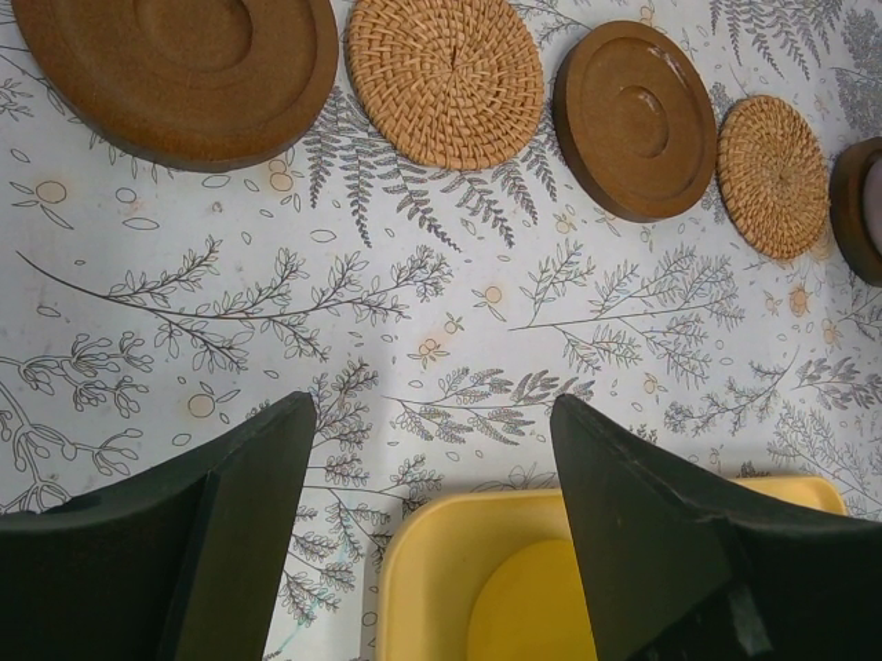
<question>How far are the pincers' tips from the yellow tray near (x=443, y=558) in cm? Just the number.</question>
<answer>11.1</answer>
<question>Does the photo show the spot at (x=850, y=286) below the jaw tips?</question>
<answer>no</answer>
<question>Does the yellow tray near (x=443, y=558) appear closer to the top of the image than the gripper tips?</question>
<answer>no</answer>
